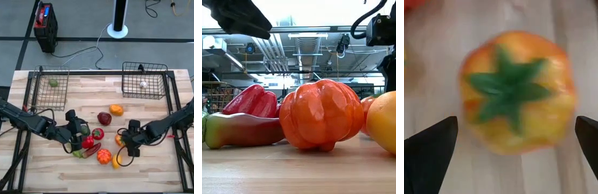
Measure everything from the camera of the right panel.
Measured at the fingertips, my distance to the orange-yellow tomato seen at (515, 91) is 1.1 in.
